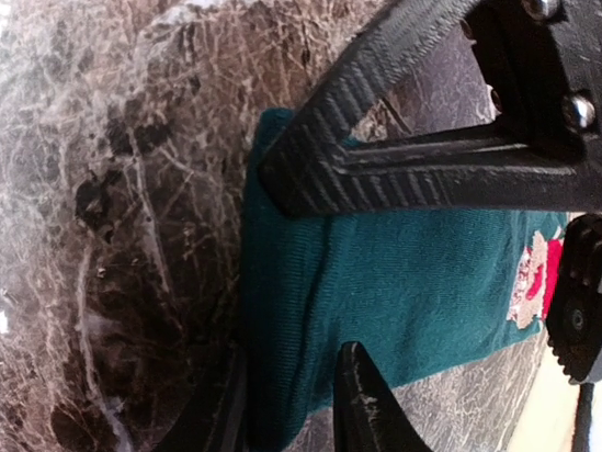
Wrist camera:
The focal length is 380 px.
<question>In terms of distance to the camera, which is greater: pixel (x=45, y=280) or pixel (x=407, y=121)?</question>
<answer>Pixel (x=407, y=121).</answer>
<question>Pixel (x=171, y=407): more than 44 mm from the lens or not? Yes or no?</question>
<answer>Yes.</answer>
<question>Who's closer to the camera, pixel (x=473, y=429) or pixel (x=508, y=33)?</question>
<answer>Pixel (x=508, y=33).</answer>
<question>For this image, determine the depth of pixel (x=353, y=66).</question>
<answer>Around 62 mm.</answer>
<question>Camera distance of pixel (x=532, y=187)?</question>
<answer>Around 63 mm.</answer>
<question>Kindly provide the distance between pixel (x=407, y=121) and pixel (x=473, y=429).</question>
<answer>Around 189 mm.</answer>
